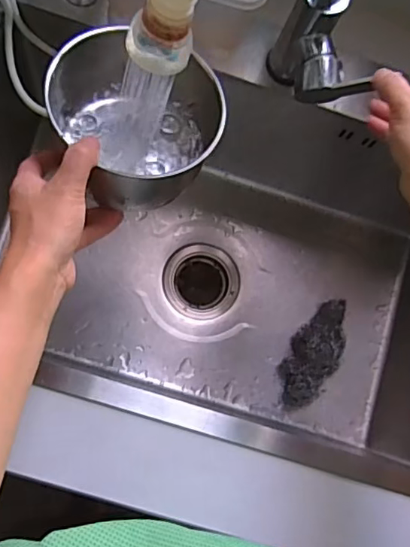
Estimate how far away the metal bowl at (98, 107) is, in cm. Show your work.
Edge pixels: (127, 25), (127, 211)
True size ≈ 15.6 cm
Apparent size = 211 - 25 = 186 px
Focal length ≈ 530 px
Depth = focal length * true size / apparent size = 530 * 15.6 / 186 = 44.5 cm
